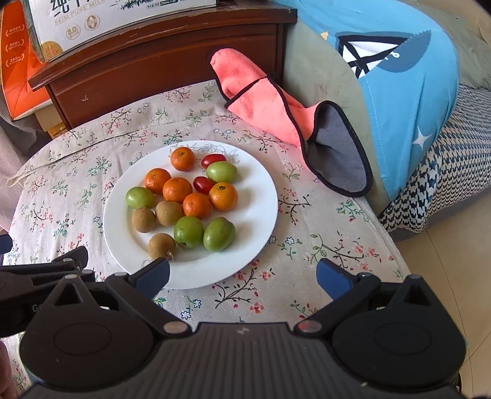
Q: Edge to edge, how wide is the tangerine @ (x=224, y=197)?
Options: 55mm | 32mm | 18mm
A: 32mm
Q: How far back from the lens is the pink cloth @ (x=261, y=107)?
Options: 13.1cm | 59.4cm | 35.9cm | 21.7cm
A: 35.9cm
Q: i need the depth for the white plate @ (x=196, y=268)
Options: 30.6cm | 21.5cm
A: 21.5cm
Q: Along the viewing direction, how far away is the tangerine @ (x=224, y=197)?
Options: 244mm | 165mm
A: 244mm
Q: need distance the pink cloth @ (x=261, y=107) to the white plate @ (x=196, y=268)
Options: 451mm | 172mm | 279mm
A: 279mm
